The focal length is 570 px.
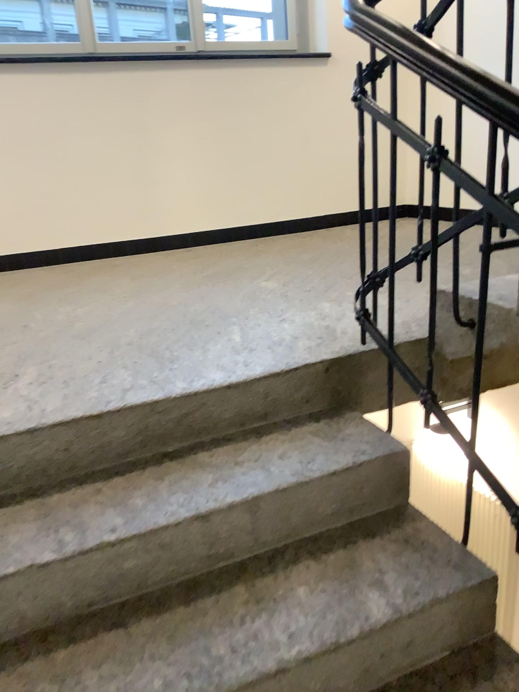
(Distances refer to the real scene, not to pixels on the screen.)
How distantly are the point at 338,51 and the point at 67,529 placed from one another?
3562mm

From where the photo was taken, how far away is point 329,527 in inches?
54.3

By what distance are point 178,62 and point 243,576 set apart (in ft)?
9.88

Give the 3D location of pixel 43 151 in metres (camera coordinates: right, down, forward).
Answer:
(-1.19, -1.04, 3.18)

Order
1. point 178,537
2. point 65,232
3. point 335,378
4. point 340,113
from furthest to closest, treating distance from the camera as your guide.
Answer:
point 340,113 → point 65,232 → point 335,378 → point 178,537

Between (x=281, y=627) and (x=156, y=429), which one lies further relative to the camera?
(x=156, y=429)

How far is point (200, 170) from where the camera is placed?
358cm

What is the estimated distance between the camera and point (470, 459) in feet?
4.13

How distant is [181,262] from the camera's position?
3.19 m

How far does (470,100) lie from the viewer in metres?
1.07

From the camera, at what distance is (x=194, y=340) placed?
1.85 meters

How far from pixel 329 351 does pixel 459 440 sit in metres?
0.48

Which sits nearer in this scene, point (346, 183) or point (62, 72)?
point (62, 72)

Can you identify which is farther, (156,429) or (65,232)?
(65,232)

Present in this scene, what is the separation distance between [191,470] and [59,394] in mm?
418

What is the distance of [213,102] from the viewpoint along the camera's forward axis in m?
3.50

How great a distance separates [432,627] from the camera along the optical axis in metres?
1.16

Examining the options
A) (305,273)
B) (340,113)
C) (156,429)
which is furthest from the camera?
(340,113)

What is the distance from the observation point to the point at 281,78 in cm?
363

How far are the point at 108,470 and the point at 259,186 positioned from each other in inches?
106

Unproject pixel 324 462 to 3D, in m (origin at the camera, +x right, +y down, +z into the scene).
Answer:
(0.16, 0.30, 1.38)

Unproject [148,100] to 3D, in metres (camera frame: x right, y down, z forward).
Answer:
(-0.64, -1.39, 3.34)

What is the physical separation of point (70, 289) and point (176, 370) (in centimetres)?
131
